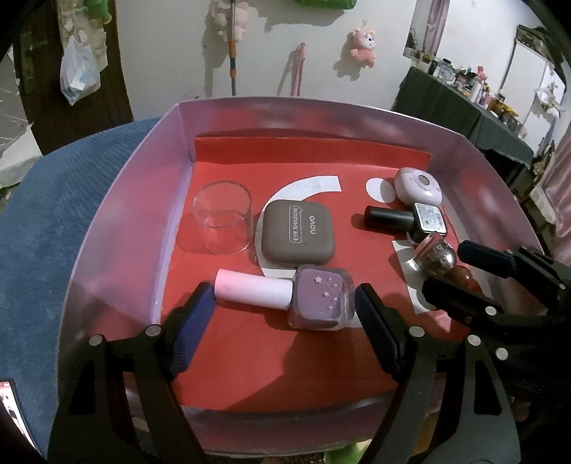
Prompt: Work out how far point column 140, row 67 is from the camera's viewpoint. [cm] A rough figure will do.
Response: 82 cm.

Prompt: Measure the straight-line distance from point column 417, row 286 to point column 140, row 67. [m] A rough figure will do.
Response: 1.51 m.

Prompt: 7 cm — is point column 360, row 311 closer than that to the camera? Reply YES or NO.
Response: NO.

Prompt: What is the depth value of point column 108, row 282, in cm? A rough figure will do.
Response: 8 cm.

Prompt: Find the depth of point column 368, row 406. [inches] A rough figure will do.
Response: 4 in.

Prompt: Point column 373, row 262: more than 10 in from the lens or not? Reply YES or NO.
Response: NO.

